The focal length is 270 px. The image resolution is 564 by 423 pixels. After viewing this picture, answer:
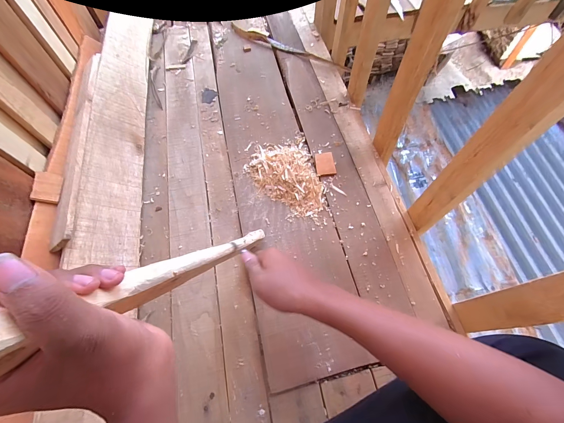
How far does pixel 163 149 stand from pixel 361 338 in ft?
2.061

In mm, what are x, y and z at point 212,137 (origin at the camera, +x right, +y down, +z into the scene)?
(-183, -197, 709)

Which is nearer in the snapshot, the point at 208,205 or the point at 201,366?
the point at 201,366

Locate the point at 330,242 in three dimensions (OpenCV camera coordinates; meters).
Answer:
(0.101, 0.066, 0.562)

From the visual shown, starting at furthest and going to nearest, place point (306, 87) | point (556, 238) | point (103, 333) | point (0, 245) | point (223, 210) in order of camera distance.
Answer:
point (556, 238) → point (306, 87) → point (223, 210) → point (0, 245) → point (103, 333)

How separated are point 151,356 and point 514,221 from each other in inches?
57.94

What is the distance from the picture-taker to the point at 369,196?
1.996ft

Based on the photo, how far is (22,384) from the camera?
152mm

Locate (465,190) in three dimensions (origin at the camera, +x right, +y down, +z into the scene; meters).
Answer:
(0.300, -0.034, 0.440)

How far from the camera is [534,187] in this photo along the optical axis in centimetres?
122.5

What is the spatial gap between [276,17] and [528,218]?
4.391 ft

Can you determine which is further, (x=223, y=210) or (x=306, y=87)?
(x=306, y=87)

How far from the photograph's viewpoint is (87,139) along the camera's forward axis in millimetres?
580

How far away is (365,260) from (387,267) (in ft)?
0.148

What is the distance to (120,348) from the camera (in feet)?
0.528

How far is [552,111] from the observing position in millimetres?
295

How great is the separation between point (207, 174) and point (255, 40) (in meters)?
0.550

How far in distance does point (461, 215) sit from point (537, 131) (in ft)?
2.921

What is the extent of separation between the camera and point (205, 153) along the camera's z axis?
68.2 cm

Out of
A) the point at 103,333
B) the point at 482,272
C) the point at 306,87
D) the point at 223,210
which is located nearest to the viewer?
the point at 103,333

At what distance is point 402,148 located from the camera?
3.895 feet

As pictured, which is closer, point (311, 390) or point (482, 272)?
point (311, 390)

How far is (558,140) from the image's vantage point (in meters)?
1.321
